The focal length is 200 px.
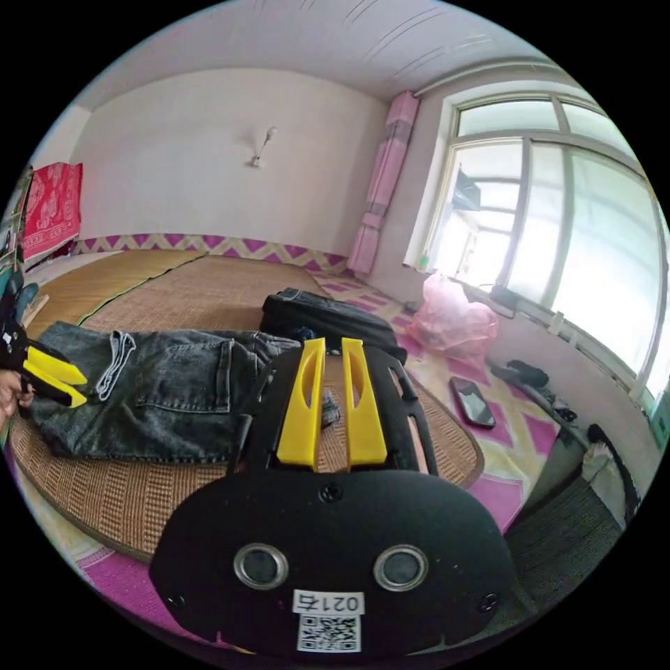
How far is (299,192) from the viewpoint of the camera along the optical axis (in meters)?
2.16

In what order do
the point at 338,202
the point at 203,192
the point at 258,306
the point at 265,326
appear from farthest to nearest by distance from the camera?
the point at 338,202 > the point at 203,192 > the point at 258,306 > the point at 265,326

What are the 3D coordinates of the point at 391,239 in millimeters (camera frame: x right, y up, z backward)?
(754, 1310, -2313)

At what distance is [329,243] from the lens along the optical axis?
2.67 meters

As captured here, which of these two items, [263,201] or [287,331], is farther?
[263,201]

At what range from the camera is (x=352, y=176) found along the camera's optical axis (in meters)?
2.22

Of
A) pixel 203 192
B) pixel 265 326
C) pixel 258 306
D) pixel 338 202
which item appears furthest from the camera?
pixel 338 202

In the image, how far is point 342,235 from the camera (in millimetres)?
2670

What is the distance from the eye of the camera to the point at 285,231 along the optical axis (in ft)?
7.82

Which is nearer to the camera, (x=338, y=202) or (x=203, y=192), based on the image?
(x=203, y=192)

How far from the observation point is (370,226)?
2430 mm

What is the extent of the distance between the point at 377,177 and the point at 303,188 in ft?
3.33

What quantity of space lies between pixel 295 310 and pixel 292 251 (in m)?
2.17

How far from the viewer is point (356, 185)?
2315 mm

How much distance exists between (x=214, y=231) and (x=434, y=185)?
275.5 cm

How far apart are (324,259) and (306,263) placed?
0.28 metres

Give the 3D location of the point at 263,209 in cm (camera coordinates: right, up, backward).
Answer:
(-90.5, 167.9, -213.2)

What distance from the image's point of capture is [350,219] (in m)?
2.57

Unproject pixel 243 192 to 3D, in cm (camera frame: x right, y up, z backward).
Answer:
(-113.7, 184.8, -192.1)

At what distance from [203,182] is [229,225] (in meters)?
0.71

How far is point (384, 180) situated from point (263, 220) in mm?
1711

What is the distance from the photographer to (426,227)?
1.89m

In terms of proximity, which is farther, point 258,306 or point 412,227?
point 412,227
